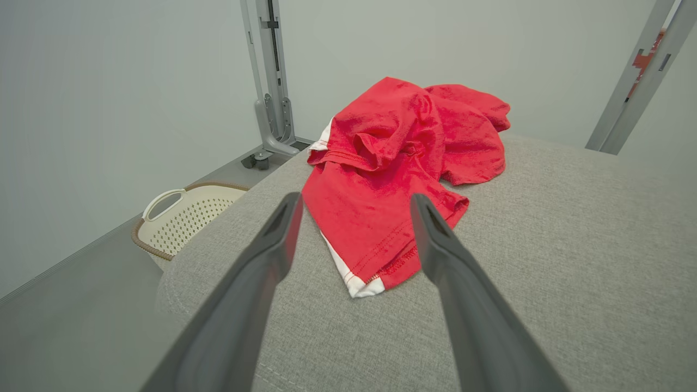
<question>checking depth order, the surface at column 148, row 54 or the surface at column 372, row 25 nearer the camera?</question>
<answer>the surface at column 148, row 54</answer>
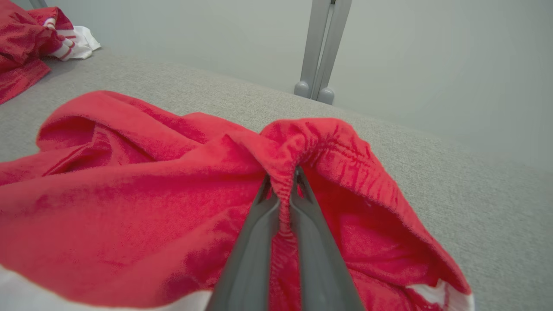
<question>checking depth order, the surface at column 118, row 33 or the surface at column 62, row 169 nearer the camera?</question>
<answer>the surface at column 62, row 169</answer>
